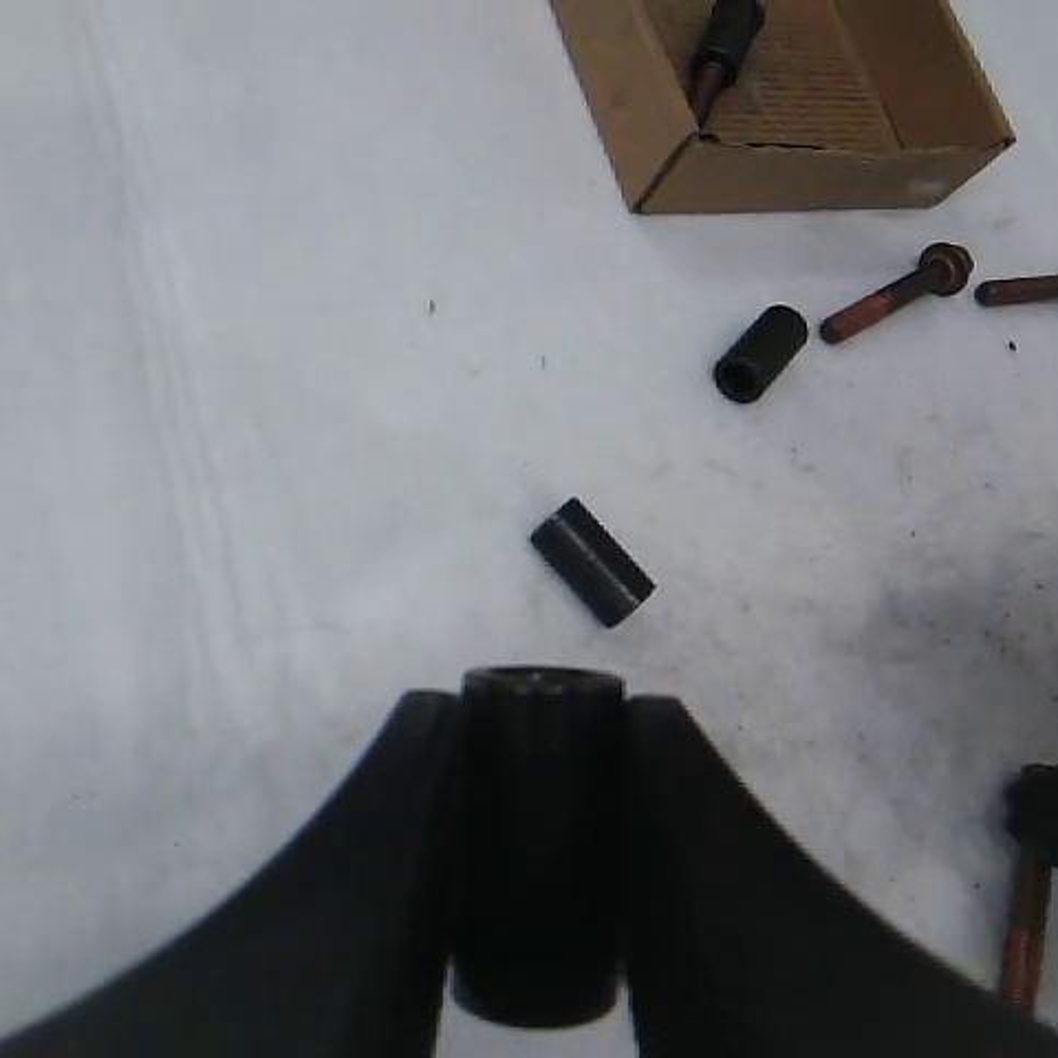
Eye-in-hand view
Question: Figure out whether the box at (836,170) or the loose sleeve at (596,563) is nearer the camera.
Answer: the loose sleeve

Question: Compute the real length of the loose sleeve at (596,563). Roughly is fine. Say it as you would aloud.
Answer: three centimetres

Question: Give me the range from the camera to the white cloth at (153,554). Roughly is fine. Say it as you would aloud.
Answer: twenty-six centimetres

